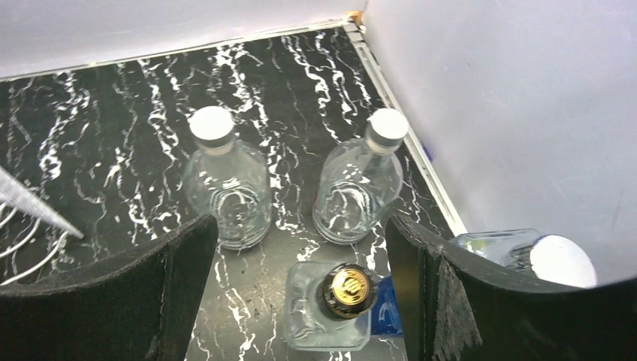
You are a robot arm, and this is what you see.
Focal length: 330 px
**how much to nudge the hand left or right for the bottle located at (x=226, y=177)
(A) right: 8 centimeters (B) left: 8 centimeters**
(B) left: 8 centimeters

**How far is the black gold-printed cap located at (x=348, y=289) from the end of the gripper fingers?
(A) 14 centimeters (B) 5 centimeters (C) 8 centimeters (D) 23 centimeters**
(B) 5 centimeters

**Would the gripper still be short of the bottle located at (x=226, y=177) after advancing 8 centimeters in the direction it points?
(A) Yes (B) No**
(A) Yes

